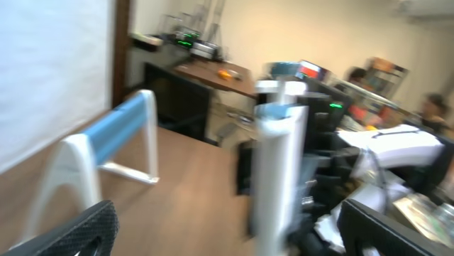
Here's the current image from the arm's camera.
**Question:** Hey, is the hand aimed at the pipette at (x=279, y=163) to within about 0.017 metres? Yes or no?
**Answer:** no

**Question:** From the tips of the fingers, how far is it to the stand at (x=106, y=142)?
**Answer:** 0.370 metres

**Question:** How deep is the pipette at (x=279, y=163) relative to the fingertips, in the gripper's pointing direction?
**Answer:** 0.063 metres

